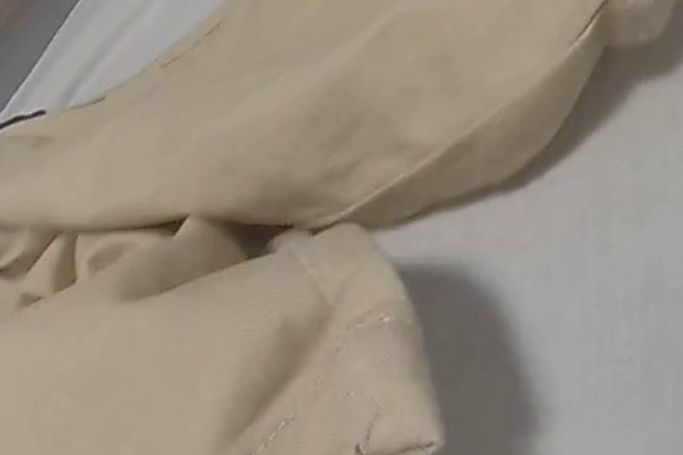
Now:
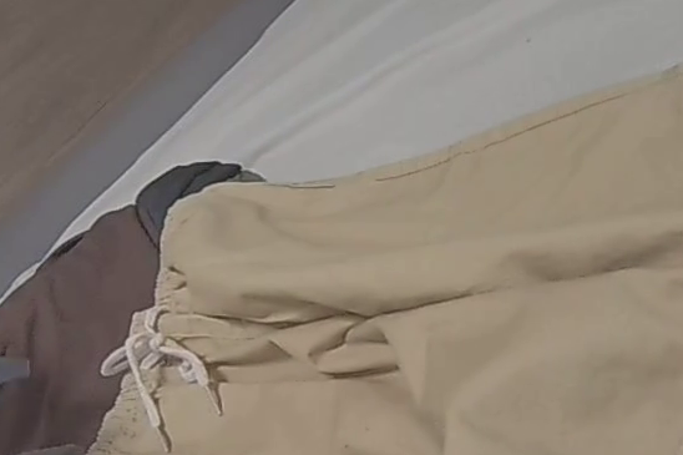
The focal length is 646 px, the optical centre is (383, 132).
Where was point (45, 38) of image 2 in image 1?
out of view
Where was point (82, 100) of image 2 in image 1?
out of view
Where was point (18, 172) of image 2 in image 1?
out of view
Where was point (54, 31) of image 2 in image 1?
out of view
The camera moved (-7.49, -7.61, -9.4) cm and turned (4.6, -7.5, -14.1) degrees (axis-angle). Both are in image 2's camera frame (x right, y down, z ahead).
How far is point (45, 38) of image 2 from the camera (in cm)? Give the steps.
Same point in image 1: out of view, so can't triangulate
Depth ~ 103.1 cm
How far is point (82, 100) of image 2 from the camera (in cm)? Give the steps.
Same point in image 1: out of view, so can't triangulate
Depth ~ 106.0 cm
